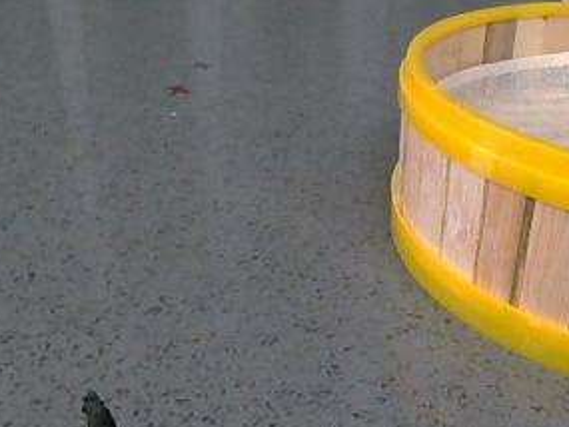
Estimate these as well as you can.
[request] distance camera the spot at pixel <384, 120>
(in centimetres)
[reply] 42.3
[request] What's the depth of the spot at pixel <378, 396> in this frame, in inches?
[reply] 8.7
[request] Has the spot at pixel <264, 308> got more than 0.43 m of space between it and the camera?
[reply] No
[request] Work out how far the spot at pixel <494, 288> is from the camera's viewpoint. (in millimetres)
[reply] 238
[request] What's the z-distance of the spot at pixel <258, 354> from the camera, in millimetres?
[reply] 242
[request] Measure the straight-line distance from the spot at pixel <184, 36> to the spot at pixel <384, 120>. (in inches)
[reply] 8.3
